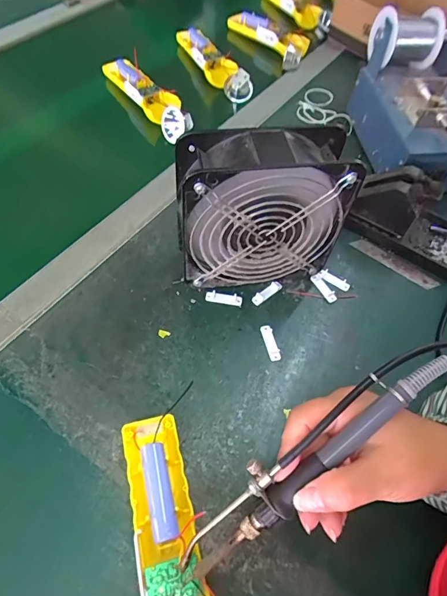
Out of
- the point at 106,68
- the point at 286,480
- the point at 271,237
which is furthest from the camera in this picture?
the point at 106,68

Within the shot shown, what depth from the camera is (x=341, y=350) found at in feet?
1.266

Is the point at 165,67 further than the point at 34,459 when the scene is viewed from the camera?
Yes

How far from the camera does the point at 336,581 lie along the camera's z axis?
0.286m

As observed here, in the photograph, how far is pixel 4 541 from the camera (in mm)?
283

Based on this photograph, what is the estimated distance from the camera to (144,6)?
0.963m

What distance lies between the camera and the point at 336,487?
22.1cm

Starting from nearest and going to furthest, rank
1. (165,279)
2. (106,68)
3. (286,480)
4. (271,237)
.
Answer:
(286,480) < (271,237) < (165,279) < (106,68)

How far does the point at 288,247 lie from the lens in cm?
37.3

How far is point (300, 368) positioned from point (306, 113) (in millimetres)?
430

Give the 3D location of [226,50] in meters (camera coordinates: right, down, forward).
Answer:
(0.008, -0.650, 1.036)

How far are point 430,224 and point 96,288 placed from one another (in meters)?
0.396

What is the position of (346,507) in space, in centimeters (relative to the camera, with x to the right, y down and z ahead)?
(6.8, 11.5, 21.7)

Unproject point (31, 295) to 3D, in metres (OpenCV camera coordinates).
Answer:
(-0.191, -0.003, 0.391)

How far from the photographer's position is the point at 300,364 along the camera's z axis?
37.5cm

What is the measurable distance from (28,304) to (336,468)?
315 mm

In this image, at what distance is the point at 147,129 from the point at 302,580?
57.8 cm

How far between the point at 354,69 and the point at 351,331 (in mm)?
502

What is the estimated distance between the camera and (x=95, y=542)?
0.942 feet

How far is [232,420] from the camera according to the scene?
34.1 cm

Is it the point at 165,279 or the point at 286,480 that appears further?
the point at 165,279

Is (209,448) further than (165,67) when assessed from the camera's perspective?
No

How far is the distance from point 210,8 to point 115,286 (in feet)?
3.225
